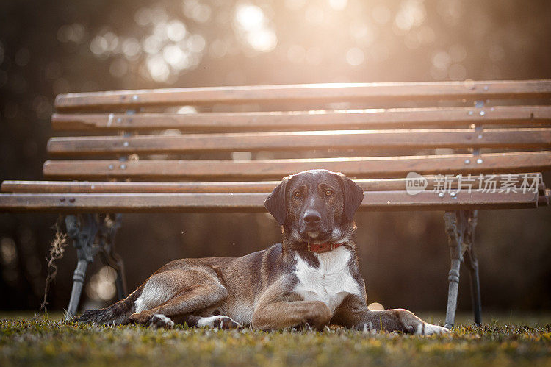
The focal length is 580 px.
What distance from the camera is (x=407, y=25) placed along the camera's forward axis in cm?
1665

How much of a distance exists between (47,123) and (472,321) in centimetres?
1411

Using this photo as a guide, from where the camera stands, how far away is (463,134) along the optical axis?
256 inches

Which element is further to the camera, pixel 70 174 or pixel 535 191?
pixel 70 174

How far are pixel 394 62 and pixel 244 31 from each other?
4.84 m

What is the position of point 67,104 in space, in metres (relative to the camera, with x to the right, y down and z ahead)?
(-2.61, -0.99, 7.36)

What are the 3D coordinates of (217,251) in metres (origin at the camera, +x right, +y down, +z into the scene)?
(-1.68, 1.95, 16.84)

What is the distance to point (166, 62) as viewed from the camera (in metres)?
18.0

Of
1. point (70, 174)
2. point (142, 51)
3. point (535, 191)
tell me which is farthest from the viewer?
point (142, 51)

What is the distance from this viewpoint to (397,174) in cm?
642

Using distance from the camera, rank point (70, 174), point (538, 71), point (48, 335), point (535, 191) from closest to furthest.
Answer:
point (48, 335)
point (535, 191)
point (70, 174)
point (538, 71)

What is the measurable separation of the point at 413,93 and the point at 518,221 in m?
10.3

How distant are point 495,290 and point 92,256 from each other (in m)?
14.1

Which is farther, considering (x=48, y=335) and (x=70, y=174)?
(x=70, y=174)

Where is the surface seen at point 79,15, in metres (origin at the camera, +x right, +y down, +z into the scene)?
(-5.89, -5.06, 17.59)

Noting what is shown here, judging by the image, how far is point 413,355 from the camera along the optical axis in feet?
10.4

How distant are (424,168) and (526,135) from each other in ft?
3.79

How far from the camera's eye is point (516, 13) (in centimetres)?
1499

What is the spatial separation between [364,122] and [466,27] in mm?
10383

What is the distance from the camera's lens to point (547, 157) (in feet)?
19.8

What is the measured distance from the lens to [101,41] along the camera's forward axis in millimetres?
18118

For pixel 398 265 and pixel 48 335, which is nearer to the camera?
pixel 48 335

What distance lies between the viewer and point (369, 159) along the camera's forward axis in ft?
21.1
